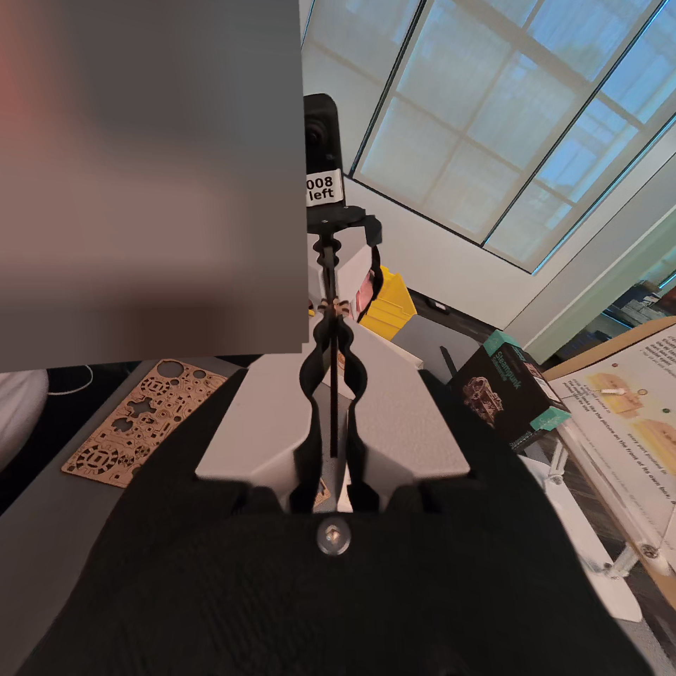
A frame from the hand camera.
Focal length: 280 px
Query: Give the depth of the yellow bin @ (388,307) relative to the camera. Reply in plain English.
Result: Looks like 60.2 centimeters.
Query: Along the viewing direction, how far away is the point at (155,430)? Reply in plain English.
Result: Roughly 31.2 centimeters from the viewpoint.
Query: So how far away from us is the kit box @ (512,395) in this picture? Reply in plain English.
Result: Approximately 44.7 centimeters.
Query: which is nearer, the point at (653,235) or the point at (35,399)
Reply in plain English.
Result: The point at (35,399) is closer to the camera.
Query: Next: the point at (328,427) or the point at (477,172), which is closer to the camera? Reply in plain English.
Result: the point at (328,427)
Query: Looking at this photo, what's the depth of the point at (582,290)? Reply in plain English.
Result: 279.8 centimeters, roughly.
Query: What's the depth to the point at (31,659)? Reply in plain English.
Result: I'd estimate 4.1 centimeters.
